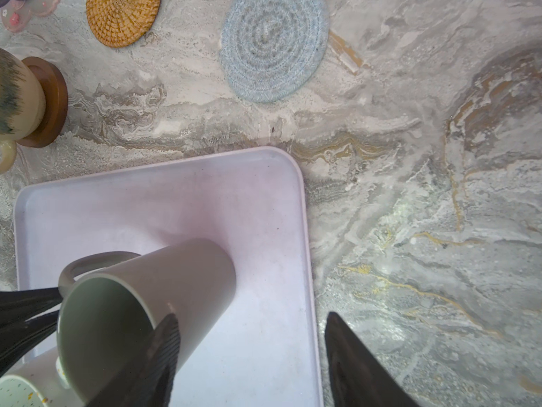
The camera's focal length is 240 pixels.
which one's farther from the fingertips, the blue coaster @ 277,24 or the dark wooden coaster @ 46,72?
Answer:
dark wooden coaster
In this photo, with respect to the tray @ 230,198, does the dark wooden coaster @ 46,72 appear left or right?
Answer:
left
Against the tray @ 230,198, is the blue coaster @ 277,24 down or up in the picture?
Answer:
up
